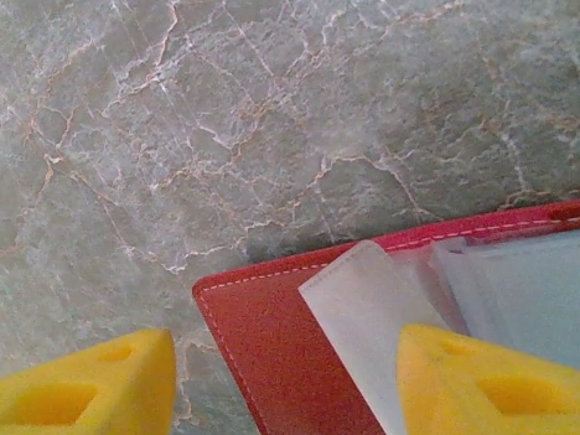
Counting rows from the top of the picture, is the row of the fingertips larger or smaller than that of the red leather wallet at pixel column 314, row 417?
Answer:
smaller
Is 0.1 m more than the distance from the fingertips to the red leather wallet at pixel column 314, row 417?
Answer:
yep
